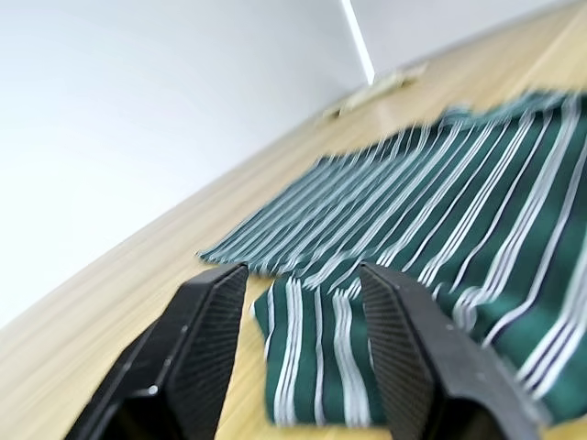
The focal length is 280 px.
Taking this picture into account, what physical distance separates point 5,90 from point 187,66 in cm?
34.7

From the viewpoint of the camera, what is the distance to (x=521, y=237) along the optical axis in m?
0.16

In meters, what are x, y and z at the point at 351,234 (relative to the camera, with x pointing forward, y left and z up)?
(0.252, -0.049, 0.003)

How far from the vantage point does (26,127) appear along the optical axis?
0.49 m

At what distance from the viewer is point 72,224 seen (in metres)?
0.56

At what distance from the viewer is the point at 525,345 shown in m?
0.12

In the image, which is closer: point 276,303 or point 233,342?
point 233,342

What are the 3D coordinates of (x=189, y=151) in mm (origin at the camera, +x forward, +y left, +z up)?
(691, 271, 214)

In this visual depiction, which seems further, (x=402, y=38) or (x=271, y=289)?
(x=402, y=38)

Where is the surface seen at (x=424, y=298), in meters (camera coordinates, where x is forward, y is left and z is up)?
(0.070, -0.032, -0.015)

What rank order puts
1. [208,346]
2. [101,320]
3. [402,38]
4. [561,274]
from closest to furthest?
[208,346]
[561,274]
[101,320]
[402,38]

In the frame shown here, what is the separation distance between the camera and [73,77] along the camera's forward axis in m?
0.53

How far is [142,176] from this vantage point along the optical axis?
63.2 cm

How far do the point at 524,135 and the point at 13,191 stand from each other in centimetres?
75.1

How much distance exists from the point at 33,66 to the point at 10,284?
0.40 m

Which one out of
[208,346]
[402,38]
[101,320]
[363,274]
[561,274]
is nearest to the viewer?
[208,346]

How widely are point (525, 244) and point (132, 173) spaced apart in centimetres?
69.3

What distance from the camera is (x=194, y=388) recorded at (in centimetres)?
6.0

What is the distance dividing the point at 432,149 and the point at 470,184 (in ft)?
0.34

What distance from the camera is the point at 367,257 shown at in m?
0.21

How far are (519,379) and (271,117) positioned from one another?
0.84m

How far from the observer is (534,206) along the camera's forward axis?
173 mm
